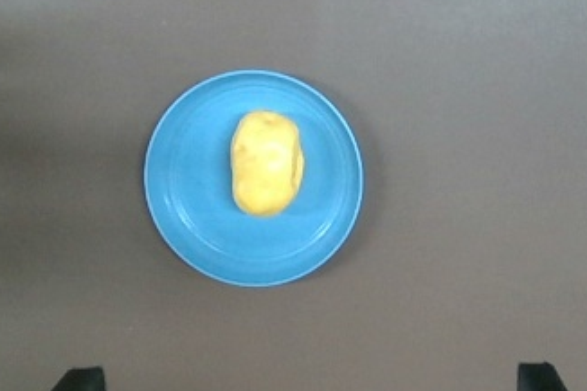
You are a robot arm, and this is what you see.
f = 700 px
Can I get the width of the plate at (236, 247)? Round it. Tell me briefly.
Probably around 0.20 m.
Judging by the image, how wide do you think the yellow potato at (269, 161) is? Round it. Tell me briefly.
Somewhere near 0.06 m.
How long does the yellow potato at (269, 161) measure from end to end? Round it. Tell me briefly.
Probably 0.09 m.
How far from the camera would you say the plate at (236, 247) is? Round it. Tell me briefly.
Depth: 0.65 m.
Kindly provide the distance between the plate at (236, 247) and the yellow potato at (269, 161). Round it. Tell me briefly.
Close to 0.10 m.
In this picture, how far from the camera is the yellow potato at (269, 161)? Round it. Tell me briefly.
Estimated at 0.60 m.
